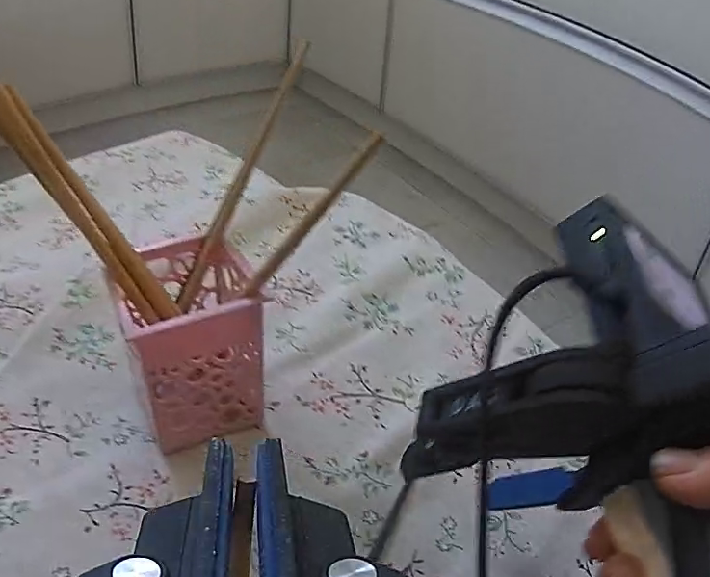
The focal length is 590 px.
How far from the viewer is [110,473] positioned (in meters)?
0.318

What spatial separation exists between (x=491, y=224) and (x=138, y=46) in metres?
0.875

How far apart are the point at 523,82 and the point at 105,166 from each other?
675 millimetres

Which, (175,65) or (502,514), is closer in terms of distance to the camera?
(502,514)

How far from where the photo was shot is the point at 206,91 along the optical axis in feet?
4.636

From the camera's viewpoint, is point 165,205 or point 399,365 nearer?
point 399,365

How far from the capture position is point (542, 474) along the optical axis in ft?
0.918

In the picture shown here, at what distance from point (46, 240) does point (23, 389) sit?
0.172 m

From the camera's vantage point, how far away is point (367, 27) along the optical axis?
1.191 m

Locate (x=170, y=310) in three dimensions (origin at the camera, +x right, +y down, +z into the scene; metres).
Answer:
(-0.105, 0.012, 0.327)

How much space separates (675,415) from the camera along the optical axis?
15.2 cm

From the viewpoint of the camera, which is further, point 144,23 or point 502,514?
point 144,23

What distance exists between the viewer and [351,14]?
1219 millimetres

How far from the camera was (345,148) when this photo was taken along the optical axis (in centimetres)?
128.6

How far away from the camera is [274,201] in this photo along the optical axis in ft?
1.831

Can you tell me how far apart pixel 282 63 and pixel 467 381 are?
4.729 feet

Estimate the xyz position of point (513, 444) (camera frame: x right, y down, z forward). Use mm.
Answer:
(59, 56, 207)

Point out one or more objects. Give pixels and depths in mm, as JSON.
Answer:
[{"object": "pink perforated holder", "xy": [197, 349], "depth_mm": 300}]
